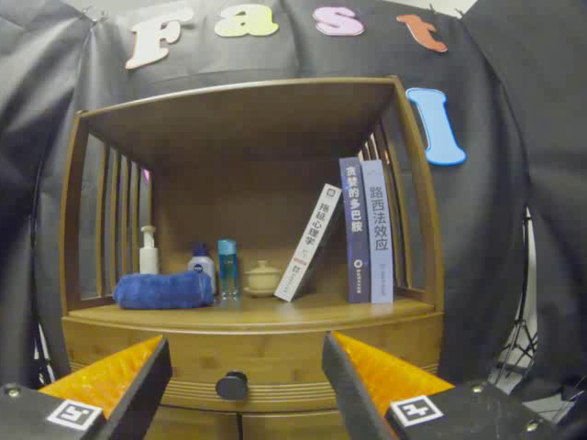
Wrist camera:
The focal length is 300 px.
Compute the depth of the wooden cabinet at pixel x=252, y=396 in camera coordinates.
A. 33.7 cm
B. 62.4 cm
A. 33.7 cm
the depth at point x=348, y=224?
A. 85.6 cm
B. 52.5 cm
B. 52.5 cm
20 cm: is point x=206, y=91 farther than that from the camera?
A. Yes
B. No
A. Yes
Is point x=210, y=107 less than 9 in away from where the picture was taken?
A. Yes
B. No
B. No
